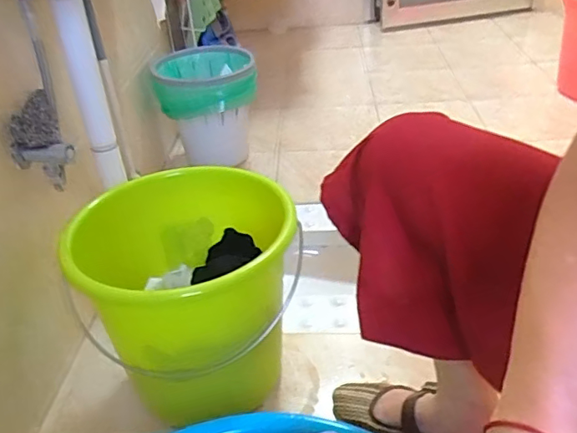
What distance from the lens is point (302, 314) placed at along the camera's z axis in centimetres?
96.9

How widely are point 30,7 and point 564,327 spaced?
730mm

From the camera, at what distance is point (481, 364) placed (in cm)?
56.8

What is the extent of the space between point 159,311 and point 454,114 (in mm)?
1325

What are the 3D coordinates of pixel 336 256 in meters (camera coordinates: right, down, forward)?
(0.113, 0.093, 1.245)

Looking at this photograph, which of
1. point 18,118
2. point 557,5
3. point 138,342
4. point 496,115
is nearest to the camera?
point 138,342

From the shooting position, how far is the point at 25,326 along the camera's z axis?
806 millimetres

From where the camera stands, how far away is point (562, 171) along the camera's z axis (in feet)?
1.140

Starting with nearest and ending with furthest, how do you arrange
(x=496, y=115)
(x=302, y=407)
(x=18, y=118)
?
(x=18, y=118) < (x=302, y=407) < (x=496, y=115)

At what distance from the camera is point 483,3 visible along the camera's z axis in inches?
93.94

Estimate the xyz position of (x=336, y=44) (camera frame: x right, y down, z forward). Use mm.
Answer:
(196, -708, 2196)

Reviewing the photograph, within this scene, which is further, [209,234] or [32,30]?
[209,234]

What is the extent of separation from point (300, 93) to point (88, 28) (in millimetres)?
1003

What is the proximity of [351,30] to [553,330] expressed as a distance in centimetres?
220.9

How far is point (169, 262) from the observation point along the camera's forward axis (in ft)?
2.917

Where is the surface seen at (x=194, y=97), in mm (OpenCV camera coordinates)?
(-217, -276, 1235)

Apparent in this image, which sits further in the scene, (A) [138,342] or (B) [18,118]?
(B) [18,118]

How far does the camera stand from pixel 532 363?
306 mm

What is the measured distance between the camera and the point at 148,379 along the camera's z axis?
0.701m

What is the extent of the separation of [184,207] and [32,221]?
0.238 meters

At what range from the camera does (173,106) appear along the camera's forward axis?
124.6 centimetres

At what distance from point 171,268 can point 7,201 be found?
0.269 meters
